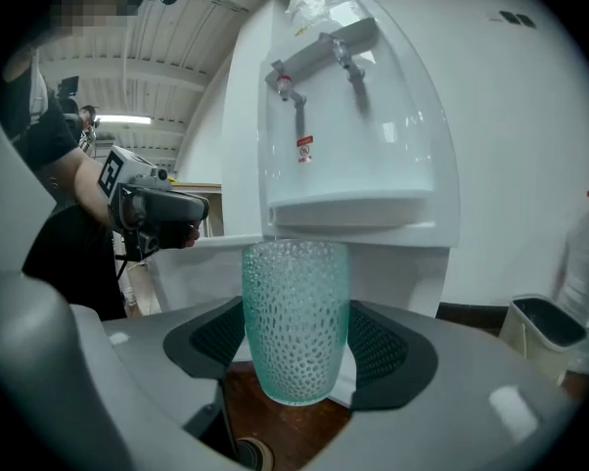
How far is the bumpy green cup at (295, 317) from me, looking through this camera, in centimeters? Depth: 6.2 cm.
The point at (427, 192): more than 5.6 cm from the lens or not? Yes
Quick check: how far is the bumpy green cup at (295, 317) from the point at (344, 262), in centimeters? It's about 3.7 cm.
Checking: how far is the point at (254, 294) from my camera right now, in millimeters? About 70 mm.
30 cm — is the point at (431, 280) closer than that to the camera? Yes
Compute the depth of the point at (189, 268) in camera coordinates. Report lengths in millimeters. It's roughly 285 mm from the lens.
